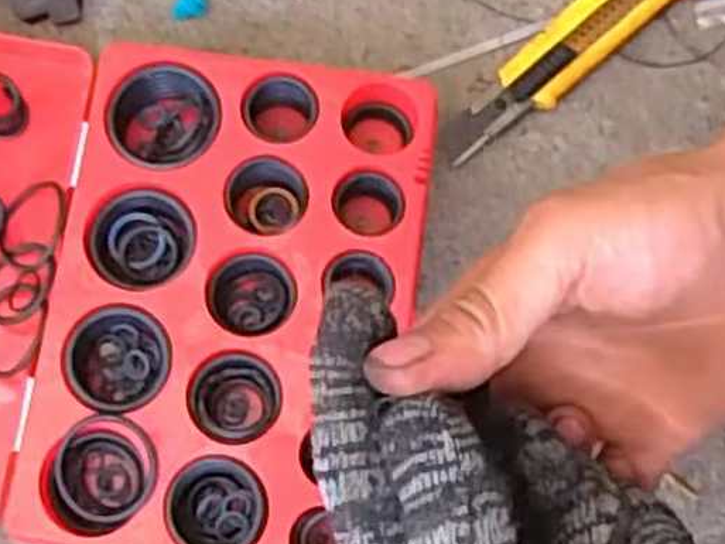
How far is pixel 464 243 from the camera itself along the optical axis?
50.5 cm

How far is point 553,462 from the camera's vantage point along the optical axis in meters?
0.287

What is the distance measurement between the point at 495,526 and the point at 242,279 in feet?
0.861

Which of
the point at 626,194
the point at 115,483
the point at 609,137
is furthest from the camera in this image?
the point at 609,137

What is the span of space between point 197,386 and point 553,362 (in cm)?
17.8

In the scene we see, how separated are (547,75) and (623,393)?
0.233 metres

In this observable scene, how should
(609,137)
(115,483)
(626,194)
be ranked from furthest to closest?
(609,137) → (115,483) → (626,194)

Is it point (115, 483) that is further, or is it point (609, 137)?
point (609, 137)

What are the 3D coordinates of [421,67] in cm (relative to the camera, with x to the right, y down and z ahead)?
(2.9, -10.4, 52.6)

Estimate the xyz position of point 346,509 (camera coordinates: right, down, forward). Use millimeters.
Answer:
(-5, 62, 270)

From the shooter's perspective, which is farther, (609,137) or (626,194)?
(609,137)

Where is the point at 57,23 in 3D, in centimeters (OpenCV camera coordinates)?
(-15.8, -12.9, 51.7)

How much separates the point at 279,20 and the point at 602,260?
0.305 meters

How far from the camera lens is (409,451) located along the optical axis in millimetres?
258

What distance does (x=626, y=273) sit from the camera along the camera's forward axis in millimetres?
274

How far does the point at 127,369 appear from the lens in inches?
18.24

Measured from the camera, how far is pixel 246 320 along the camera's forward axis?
47.6 cm

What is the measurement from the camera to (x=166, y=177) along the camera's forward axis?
46.2cm

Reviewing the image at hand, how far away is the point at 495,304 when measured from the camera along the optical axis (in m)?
0.273

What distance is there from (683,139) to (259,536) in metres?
0.288

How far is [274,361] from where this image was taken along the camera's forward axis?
17.40 inches

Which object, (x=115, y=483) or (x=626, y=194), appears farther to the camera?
(x=115, y=483)

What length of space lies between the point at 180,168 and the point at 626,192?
24.1 centimetres
